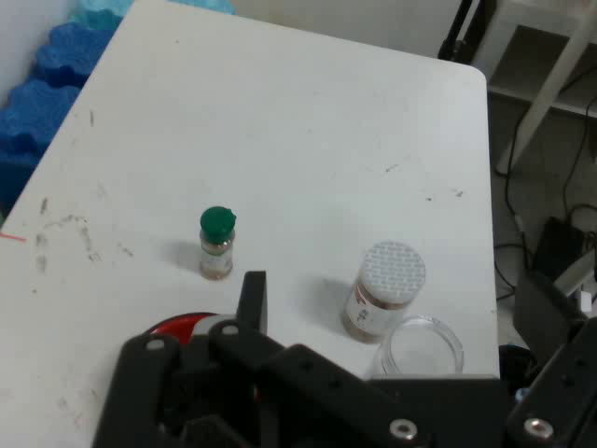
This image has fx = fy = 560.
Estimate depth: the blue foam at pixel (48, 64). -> 90.8 cm
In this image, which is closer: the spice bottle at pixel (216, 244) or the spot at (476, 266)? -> the spice bottle at pixel (216, 244)
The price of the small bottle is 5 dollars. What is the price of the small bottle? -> The price of the small bottle is 5 dollars.
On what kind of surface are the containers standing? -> The containers are standing on a white tabletop.
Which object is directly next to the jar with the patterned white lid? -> A clear, round container
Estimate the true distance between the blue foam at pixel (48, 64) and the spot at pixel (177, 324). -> 56.4 cm
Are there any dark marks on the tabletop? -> Yes, there are dark marks on the tabletop.
